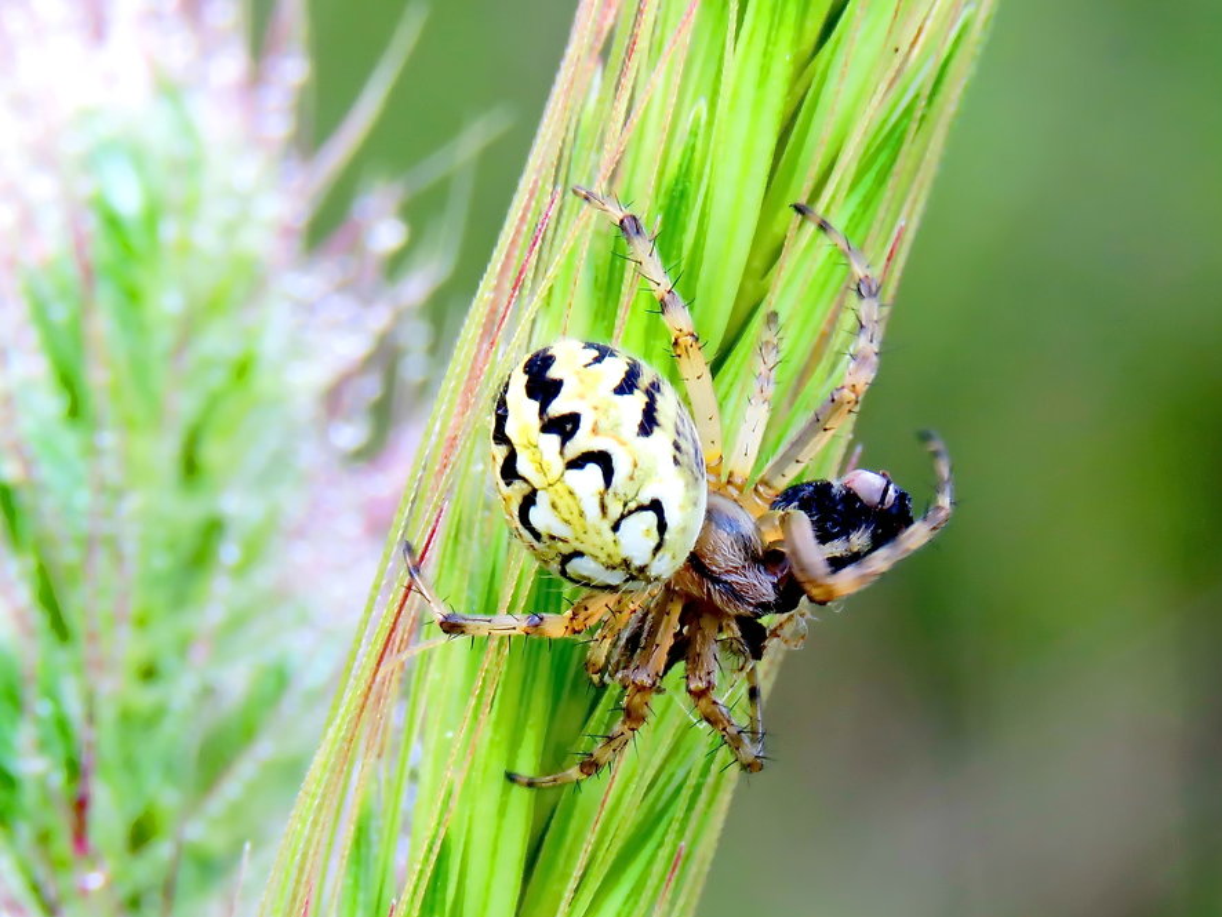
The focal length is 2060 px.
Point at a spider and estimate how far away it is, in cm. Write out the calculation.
Pixel: (684, 509)
Endpoints: (511, 778), (854, 250)
Size in pixels = √((854 - 511)² + (778 - 250)²) = 630 px
Real size ≈ 1.4 cm
Depth = focal length × real size / size in pixels = 2060 × 1.4 / 630 = 4.6 cm
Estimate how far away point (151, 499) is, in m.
0.047
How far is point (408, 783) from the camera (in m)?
0.039
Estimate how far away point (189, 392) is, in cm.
4.8
